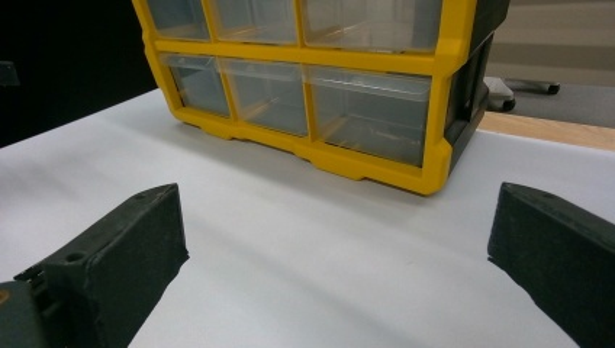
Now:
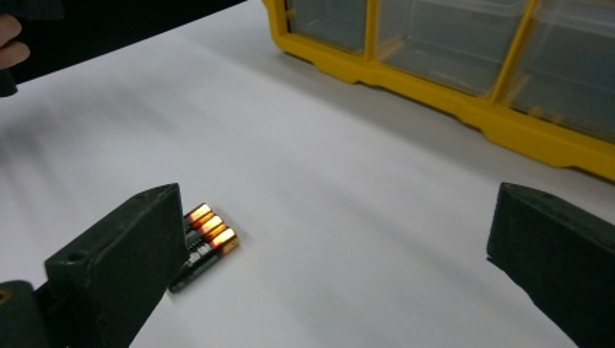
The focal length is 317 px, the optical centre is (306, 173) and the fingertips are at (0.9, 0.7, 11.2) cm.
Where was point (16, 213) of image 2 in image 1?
out of view
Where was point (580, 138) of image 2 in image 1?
[365, 157]
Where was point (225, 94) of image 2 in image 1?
[126, 160]
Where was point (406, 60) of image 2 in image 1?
[265, 117]
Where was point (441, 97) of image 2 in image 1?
[281, 141]
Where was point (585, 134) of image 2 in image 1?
[369, 154]
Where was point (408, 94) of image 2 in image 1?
[264, 142]
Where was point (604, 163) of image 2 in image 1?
[377, 171]
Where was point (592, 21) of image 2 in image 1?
[332, 81]
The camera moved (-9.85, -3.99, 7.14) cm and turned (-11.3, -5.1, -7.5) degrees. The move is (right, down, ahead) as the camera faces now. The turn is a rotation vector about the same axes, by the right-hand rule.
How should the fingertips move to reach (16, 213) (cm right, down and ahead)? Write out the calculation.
In image 1: out of view, so can't triangulate
Estimated depth ≈ 24.0 cm
Right of the camera ≈ -22.2 cm
Down from the camera ≈ 3.1 cm
From the fingertips = (right, down, depth) - fingertips = (-22.2, 3.1, 24.0) - (0.9, 0.7, 11.2) = (-23.1, 2.4, 12.8) cm
Is that point where the fingertips would close? no
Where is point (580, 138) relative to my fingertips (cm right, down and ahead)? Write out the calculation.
In image 1: (365, 157)
Lens distortion: small
Corrected for the turn = (365, 157) rotated by (11.3, 5.1, 7.5) degrees = (403, 102)
Shift in x = 403 - 580 = -177 px
Pixels from centre = 403 - 306 = 97 px
Depth = (focal length · move right - pixels from centre · move ahead) / shift = (317 · (-9.85) - 97 · 7.14) / (-177) = (-3122.45 - 692.58) / (-177) = -3815.03 / (-177) = 21.6 cm
Right of the camera ≈ 18.9 cm
Down from the camera ≈ -2.4 cm
From the fingertips = (right, down, depth) - fingertips = (18.9, -2.4, 21.6) - (0.9, 0.7, 11.2) = (18.0, -3.1, 10.4) cm
Is that point where the fingertips would close? no
